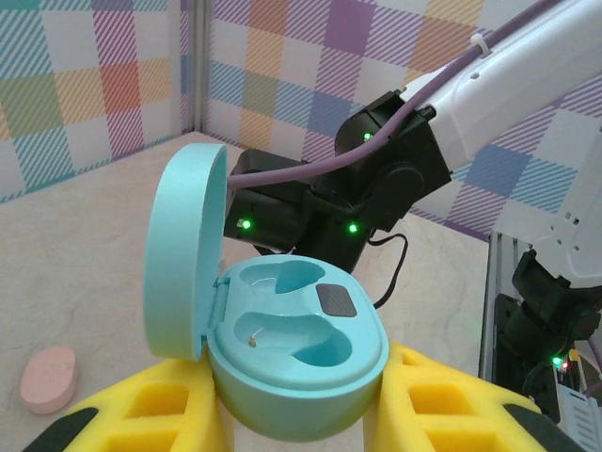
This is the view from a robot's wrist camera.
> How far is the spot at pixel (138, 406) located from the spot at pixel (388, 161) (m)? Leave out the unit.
0.220
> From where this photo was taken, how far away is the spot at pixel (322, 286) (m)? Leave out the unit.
0.096
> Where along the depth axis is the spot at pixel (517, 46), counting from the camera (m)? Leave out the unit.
0.236
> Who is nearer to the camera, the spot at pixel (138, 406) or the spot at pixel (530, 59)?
spot at pixel (138, 406)
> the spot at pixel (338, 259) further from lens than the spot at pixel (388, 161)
yes
